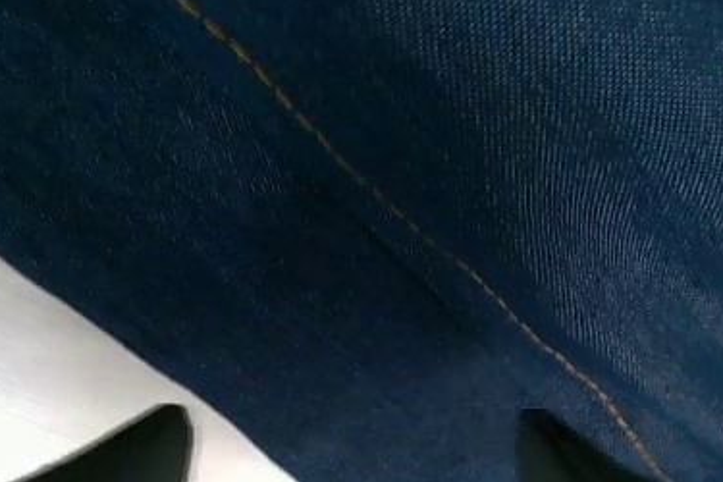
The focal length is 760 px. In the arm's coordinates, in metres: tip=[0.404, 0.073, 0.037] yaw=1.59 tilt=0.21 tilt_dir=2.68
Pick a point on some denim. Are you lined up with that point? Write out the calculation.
Denim: pixel (450, 101)
Where the gripper would land: (342, 344)
Offset right in the image ≈ 0.020 m
Offset up in the image ≈ 0.057 m
Image right, in the arm's axes = (cos(yaw), sin(yaw)) = (cos(1.59), sin(1.59)) = (-0.019, 1.000)
Image up, in the arm's axes = (-sin(yaw), cos(yaw)) = (-1.000, -0.019)
Move = offset right · image right + offset up · image up = 0.020 · (-0.019, 1.000) + 0.057 · (-1.000, -0.019) = (-0.057, 0.019) m
Target = tip + move = (0.404, 0.073) + (-0.057, 0.019) = (0.347, 0.092) m
Length of the move = √((-0.057)² + 0.019²) = 0.060 m
Lined up (within 0.02 m)? 0.060 ≥ 0.02, so no
